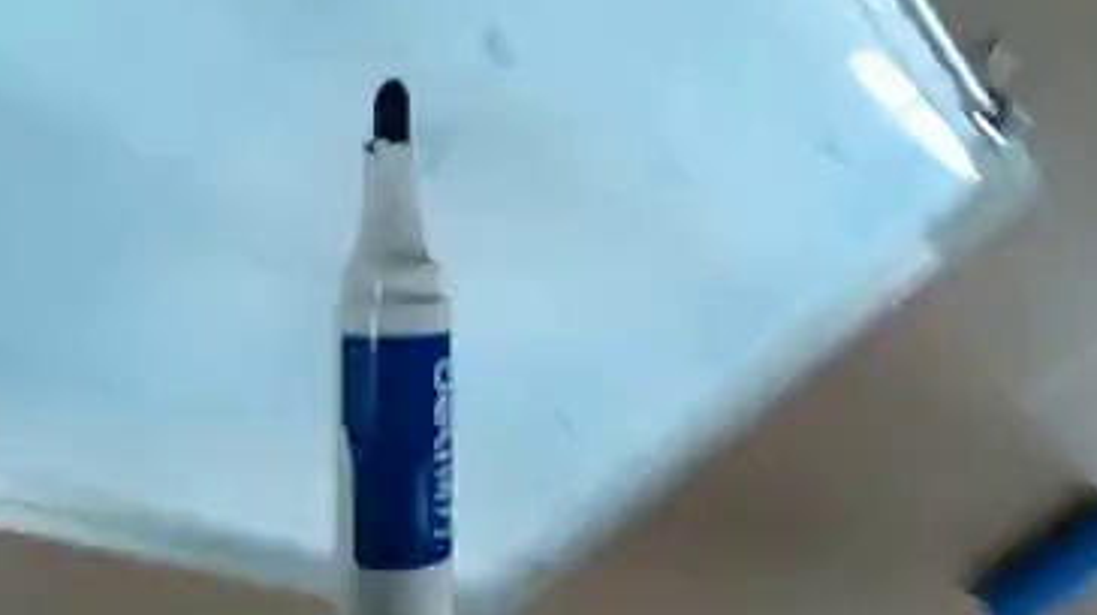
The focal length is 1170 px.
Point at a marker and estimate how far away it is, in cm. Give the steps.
Pixel: (393, 312)
Edge pixels: (345, 566), (450, 566)
Span in pixels = 450 - 345 = 105 px
Actual span ≈ 1.3 cm
Distance from the camera = focal length × actual span / span in pixels = 1170 × 1.3 / 105 = 14.5 cm
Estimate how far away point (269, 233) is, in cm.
31.1
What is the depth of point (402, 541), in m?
0.137
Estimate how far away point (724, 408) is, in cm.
47.3
